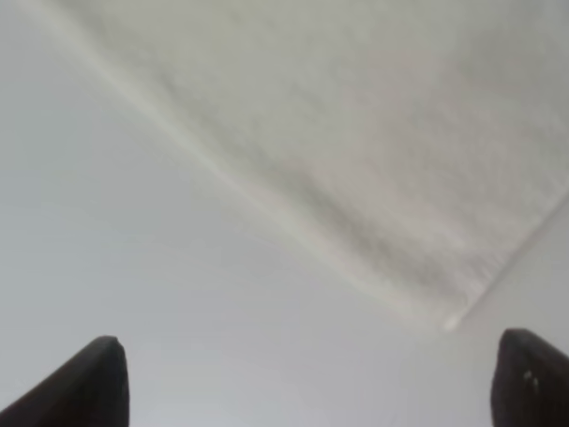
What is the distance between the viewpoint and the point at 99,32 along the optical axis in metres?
0.326

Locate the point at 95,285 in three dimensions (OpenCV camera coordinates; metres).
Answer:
(-0.106, 0.040, 0.320)

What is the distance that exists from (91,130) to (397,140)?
17.2cm

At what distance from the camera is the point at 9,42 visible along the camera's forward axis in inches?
13.34

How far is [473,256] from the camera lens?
29.2cm

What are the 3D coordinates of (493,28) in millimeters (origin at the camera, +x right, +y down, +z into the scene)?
(107, -95, 295)

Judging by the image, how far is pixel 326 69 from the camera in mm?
301

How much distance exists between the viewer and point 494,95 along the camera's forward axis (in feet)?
0.963

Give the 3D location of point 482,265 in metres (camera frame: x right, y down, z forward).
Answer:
(0.100, 0.026, 0.291)

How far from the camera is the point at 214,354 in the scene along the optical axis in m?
0.307

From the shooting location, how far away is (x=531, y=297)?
0.287 metres

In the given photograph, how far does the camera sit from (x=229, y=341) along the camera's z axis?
306 millimetres

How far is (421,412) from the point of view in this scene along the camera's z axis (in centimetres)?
28.8

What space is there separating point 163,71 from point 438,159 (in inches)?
6.09

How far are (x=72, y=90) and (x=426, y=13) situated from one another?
201mm

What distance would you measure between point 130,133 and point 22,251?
0.093 metres

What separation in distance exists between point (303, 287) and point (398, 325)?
0.172ft

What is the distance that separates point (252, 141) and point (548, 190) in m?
0.152
